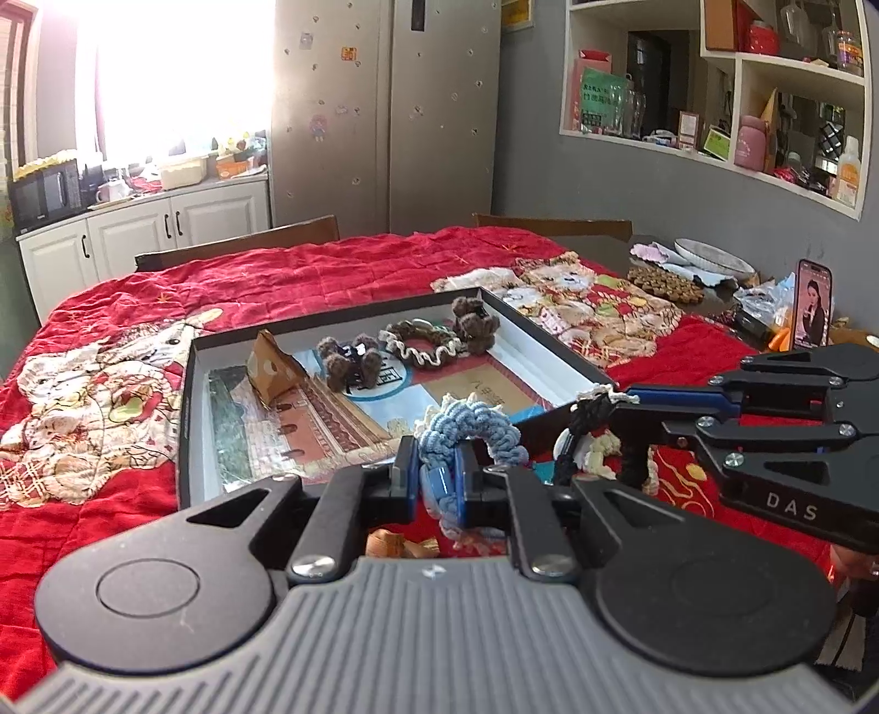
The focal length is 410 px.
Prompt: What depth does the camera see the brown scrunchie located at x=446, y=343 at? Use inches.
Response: About 15.6 inches.

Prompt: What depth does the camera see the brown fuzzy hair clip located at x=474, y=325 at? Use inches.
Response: About 15.0 inches.

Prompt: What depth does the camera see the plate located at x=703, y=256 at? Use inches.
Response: About 30.8 inches.

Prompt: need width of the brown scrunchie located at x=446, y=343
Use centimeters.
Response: About 7.7 centimeters.

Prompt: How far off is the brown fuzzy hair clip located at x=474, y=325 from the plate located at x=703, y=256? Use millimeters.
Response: About 734 millimeters.

